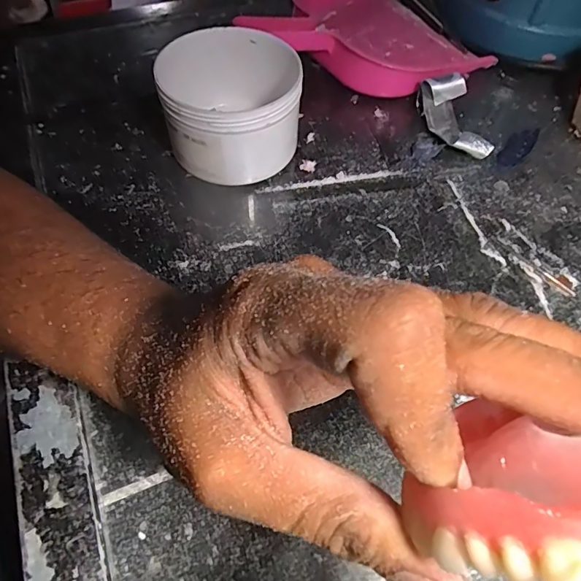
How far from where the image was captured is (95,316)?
17.6cm

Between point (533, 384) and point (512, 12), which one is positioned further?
point (512, 12)

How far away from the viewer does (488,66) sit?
1.259 ft

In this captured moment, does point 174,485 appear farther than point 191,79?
No

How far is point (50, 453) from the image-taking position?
21.8 cm

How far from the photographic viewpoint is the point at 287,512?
0.11 m

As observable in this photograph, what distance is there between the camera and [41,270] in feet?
0.63

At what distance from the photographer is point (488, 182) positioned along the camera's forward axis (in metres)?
0.32

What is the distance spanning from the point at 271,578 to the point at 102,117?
0.32 m

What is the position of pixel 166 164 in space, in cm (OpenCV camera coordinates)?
(-8.7, -8.9, 32.1)

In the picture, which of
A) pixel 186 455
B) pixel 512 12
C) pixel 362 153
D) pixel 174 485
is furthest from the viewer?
pixel 512 12

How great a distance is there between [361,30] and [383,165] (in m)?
0.17

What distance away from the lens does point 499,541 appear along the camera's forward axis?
8.4cm

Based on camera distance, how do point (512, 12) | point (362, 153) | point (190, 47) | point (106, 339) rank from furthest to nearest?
1. point (512, 12)
2. point (362, 153)
3. point (190, 47)
4. point (106, 339)

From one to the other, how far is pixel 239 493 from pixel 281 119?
22.6 centimetres

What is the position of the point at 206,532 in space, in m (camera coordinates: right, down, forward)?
(-0.037, 0.107, 0.200)

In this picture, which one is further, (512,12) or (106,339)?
(512,12)

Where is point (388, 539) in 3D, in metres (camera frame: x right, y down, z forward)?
(0.022, 0.057, 0.104)

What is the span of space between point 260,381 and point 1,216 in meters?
0.17

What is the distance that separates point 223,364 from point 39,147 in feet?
0.96

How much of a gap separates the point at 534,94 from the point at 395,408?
15.36 inches

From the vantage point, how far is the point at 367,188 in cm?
31.5

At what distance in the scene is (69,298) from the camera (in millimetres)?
182
